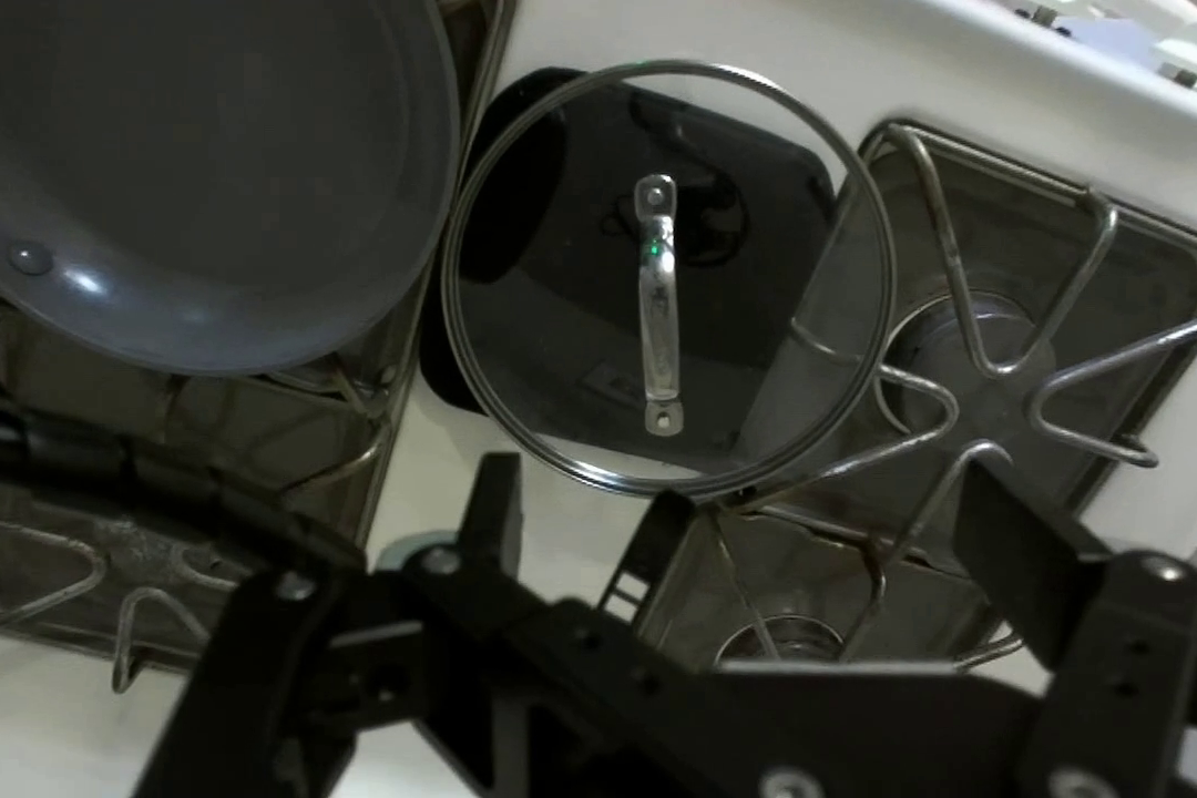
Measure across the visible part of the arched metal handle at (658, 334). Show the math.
Physical size: about 13.2 cm
Edges: (654, 174), (662, 435)
Size in the image = sqrt((662 - 654)^2 + (435 - 174)^2) = 261 px
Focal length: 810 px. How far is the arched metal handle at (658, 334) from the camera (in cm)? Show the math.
Distance = focal length * physical size / size in the image = 810 * 13.2 / 261 = 41.0 cm
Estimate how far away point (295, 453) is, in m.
0.451
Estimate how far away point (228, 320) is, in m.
0.350
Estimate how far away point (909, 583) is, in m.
0.483
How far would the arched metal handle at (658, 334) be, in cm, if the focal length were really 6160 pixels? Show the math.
Distance = focal length * physical size / size in the image = 6160 * 13.2 / 261 = 311.5 cm
